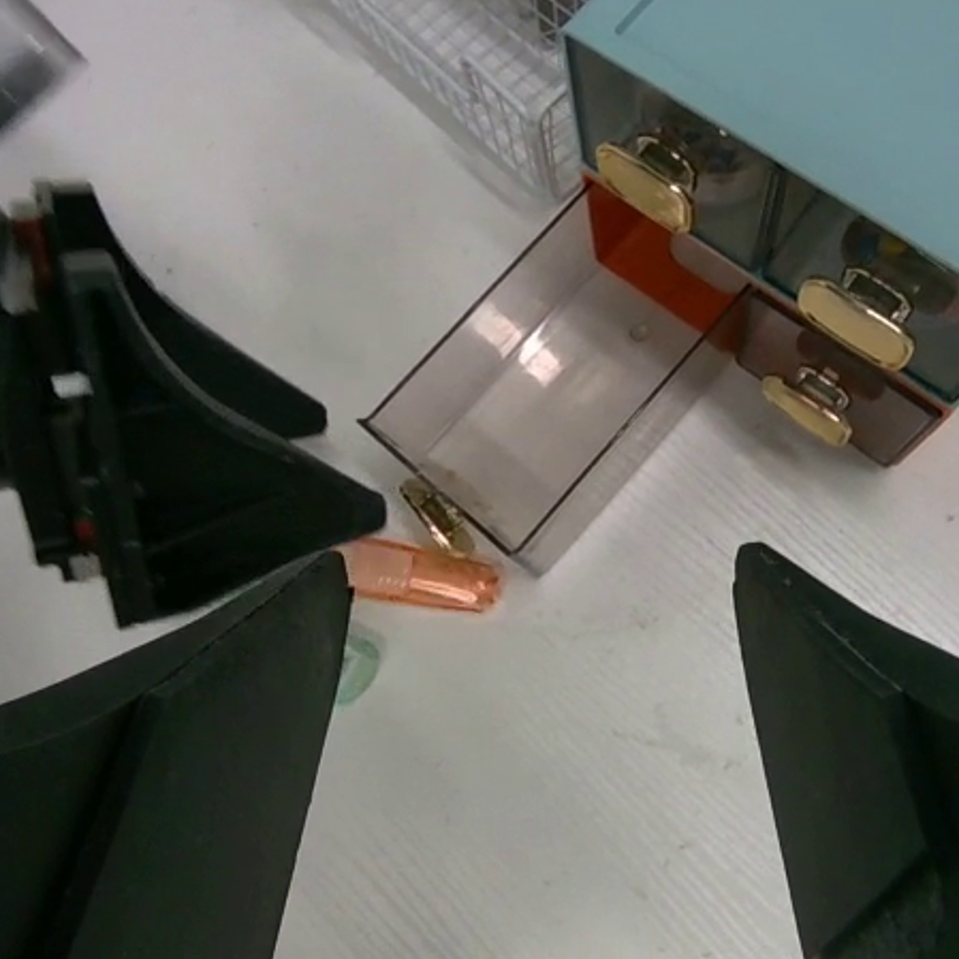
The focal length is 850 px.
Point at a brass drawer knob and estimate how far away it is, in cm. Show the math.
Position in the image: (814, 400)
Opposite edges: (796, 421), (835, 373)
Apparent size = √((835 − 796)² + (421 − 373)²) = 62 px
Physical size ≈ 2.3 cm
Depth = focal length × physical size / apparent size = 850 × 2.3 / 62 = 31.5 cm
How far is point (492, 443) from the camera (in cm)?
37.6
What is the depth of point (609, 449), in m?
0.34
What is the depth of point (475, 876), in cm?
32.6
